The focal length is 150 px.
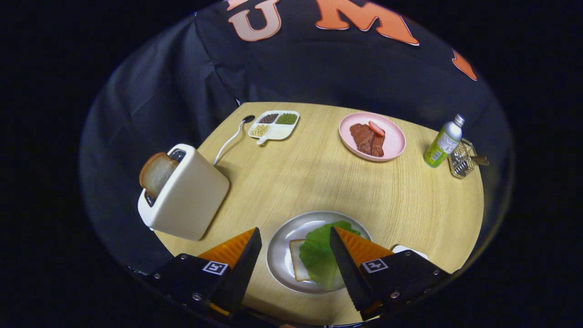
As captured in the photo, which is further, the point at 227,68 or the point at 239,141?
the point at 227,68

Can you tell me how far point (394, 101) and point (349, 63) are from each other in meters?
0.241

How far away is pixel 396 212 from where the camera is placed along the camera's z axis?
0.851 feet

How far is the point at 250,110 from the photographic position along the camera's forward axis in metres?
0.615

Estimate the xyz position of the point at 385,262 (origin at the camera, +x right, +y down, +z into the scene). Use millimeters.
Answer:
(55, 65, 62)

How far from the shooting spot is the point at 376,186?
0.307 meters

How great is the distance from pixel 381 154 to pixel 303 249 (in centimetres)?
31.0

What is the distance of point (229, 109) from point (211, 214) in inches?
33.25

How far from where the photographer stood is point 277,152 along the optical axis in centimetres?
41.9

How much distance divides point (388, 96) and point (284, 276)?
708 mm

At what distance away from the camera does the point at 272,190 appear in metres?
0.349

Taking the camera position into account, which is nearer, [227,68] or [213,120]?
[227,68]

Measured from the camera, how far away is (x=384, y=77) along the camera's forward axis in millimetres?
364

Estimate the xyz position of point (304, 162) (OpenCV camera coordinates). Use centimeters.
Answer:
(2.1, -2.2, 38.3)

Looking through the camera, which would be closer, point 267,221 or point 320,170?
point 267,221

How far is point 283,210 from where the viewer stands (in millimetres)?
314

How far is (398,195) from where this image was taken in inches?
11.08

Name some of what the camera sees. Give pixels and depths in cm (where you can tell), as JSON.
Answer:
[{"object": "white toaster", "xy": [189, 193], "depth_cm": 23.9}, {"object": "green lettuce leaf", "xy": [319, 255], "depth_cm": 20.1}, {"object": "wire basket", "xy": [461, 160]}, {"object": "pink plate", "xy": [394, 140], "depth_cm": 36.7}, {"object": "green bottle", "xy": [442, 142]}, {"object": "white cable", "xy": [221, 150]}]
